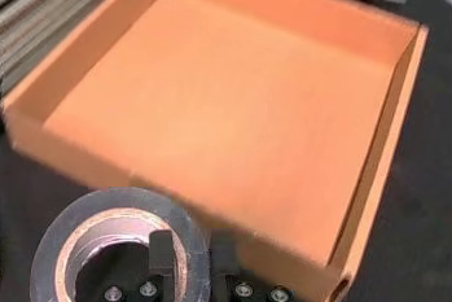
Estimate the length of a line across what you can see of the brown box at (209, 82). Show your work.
Real size ≈ 20.3 cm
Endpoints: (87, 18), (386, 176)
Size in pixels = √((386 - 87)² + (176 - 18)²) = 338 px
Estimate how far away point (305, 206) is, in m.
0.289
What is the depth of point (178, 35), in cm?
38.5
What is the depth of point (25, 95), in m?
0.293
